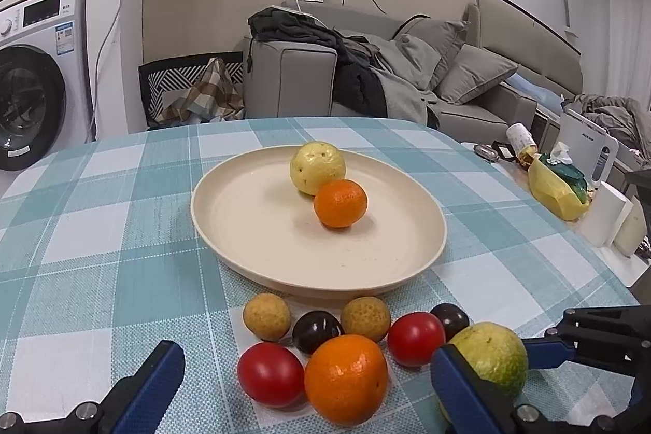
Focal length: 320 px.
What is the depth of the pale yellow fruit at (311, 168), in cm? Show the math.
Physical size ≈ 4.5 cm
Endpoints: (291, 180), (339, 152)
Size in the image = sqrt((339 - 291)^2 + (180 - 152)^2) = 56 px
Distance = focal length * physical size / size in the image = 320 * 4.5 / 56 = 25.7 cm
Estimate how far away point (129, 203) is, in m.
0.245
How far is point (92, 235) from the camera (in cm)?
20.8
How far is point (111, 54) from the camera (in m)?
0.784
